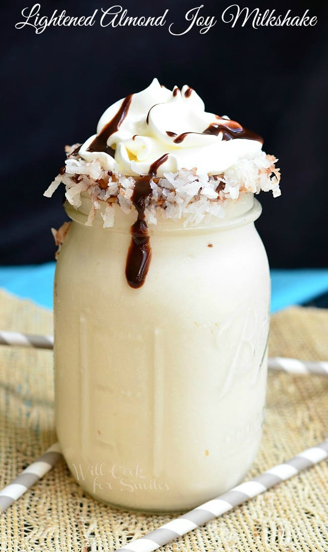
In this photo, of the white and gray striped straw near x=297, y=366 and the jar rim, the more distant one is the white and gray striped straw.
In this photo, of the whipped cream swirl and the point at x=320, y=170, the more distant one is the point at x=320, y=170.
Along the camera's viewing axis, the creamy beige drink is 40.7 cm out.
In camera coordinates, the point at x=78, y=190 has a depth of 41.2 cm.
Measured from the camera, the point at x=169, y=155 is 40.1 cm away.
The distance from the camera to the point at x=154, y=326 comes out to 40.9 cm.
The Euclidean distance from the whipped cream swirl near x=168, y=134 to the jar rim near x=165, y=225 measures 3.4 cm.
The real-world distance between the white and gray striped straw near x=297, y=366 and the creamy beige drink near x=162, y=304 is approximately 12.0 cm.
